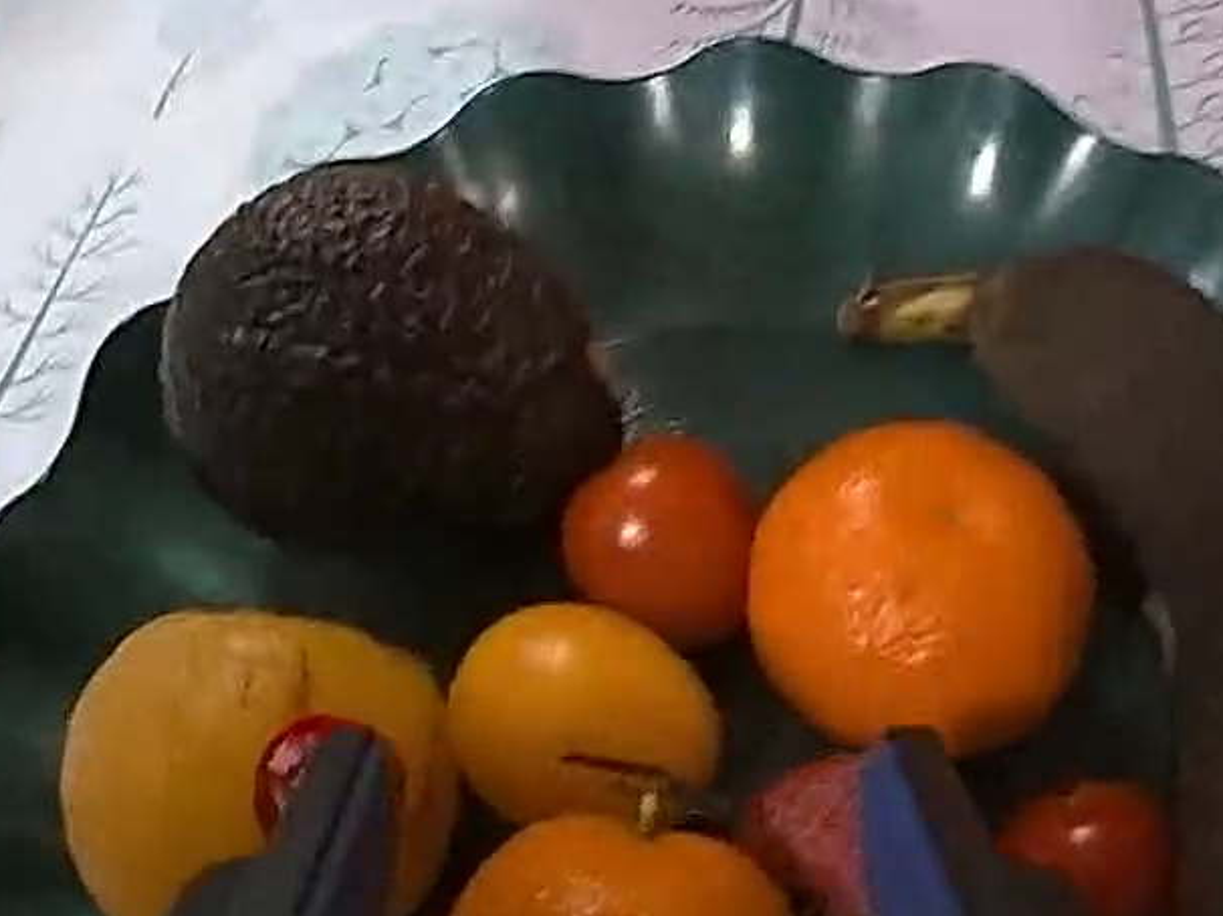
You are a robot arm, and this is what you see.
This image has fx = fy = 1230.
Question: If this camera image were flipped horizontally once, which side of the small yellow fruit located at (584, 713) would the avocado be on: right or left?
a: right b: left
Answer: a

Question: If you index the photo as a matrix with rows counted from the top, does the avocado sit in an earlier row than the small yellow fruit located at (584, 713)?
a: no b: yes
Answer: b

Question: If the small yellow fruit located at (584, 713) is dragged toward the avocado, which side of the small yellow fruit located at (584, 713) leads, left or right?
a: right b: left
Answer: b

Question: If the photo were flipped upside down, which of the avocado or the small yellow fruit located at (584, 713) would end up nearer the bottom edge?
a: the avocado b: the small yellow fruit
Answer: a

